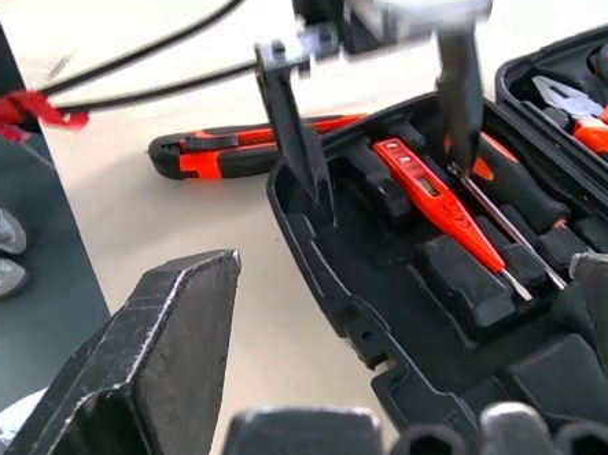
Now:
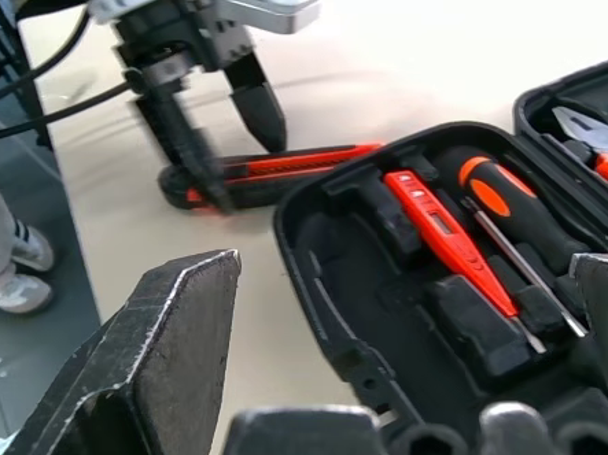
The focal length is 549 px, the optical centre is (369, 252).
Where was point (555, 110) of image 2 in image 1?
[534, 79]
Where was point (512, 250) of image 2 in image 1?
[496, 211]
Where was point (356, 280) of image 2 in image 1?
[349, 242]
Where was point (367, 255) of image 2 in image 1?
[358, 219]
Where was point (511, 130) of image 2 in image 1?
[493, 98]
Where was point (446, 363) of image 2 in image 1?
[437, 317]
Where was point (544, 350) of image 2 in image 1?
[528, 298]
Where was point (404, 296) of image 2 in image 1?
[395, 256]
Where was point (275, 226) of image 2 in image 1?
[268, 193]
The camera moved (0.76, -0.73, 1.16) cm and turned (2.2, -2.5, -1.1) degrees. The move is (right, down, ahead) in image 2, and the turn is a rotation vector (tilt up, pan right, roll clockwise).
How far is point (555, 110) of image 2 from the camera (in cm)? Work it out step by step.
In image 1: (534, 79)
Lens distortion: small
With the camera's turn undone = (534, 79) rotated by (-2.2, 2.5, 1.1) degrees = (562, 103)
Shift in x = 562 - 555 = 7 px, too small to triangulate
Estimated depth ~ 29.7 cm
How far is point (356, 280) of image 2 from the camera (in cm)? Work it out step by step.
In image 1: (349, 242)
Lens distortion: small
With the camera's turn undone = (349, 242) rotated by (-2.2, 2.5, 1.1) degrees = (373, 263)
Shift in x = 373 - 356 = 17 px
Pixels from centre = 373 - 369 = 4 px
Depth = (focal length * move right - pixels from centre * move ahead) / shift = (549 * 0.76 - 4 * 1.16) / 17 = (417.24 - 4.64) / 17 = 412.6 / 17 = 24.3 cm
